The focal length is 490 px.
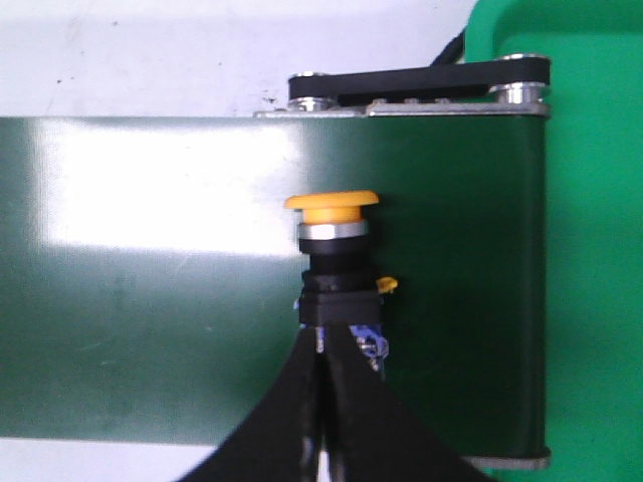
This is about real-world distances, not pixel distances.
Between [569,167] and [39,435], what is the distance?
0.981ft

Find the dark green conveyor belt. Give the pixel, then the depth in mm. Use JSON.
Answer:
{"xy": [152, 302], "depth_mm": 219}

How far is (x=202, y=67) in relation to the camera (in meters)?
0.29

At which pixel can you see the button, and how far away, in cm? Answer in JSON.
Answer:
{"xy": [332, 242], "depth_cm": 19.5}

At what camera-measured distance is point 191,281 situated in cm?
21.9

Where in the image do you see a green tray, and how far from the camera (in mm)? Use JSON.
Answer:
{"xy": [593, 201], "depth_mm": 279}

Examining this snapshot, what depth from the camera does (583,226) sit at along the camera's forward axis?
0.916ft

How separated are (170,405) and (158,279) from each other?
5.5cm

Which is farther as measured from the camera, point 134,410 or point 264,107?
point 264,107

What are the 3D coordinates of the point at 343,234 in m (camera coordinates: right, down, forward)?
(0.010, 0.002, 0.195)

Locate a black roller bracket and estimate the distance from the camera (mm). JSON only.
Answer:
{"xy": [422, 84], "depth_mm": 223}

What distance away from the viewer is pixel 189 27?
28.8 centimetres

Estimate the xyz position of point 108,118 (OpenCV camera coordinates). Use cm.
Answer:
(-9.3, -4.9, 21.9)

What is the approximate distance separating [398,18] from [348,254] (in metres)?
0.16

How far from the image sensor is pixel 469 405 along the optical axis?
8.43 inches

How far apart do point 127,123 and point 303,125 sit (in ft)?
0.26

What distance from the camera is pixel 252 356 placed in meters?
0.22

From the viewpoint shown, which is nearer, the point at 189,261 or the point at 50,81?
the point at 189,261

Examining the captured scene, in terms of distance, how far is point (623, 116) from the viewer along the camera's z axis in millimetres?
279

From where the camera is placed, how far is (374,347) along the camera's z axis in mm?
195
